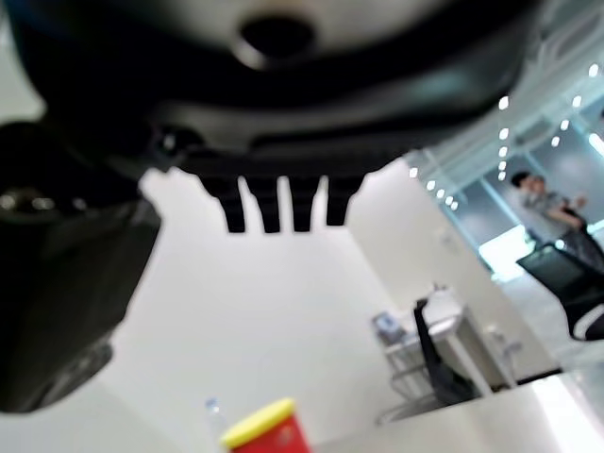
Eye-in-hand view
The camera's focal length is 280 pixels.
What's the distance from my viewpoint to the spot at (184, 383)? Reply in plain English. In camera coordinates, the spot at (184, 383) has a depth of 84.9 centimeters.
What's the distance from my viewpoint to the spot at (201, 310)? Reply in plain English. In camera coordinates, the spot at (201, 310) has a depth of 98.1 centimeters.
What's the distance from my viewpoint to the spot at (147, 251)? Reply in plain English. In camera coordinates, the spot at (147, 251) has a depth of 6.6 centimeters.
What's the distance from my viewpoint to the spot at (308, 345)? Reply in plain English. In camera coordinates, the spot at (308, 345) has a depth of 125.9 centimeters.
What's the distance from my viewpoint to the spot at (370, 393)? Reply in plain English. In camera coordinates, the spot at (370, 393) has a depth of 140.8 centimeters.
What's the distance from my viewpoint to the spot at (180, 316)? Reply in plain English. In camera coordinates, the spot at (180, 316) has a depth of 92.5 centimeters.
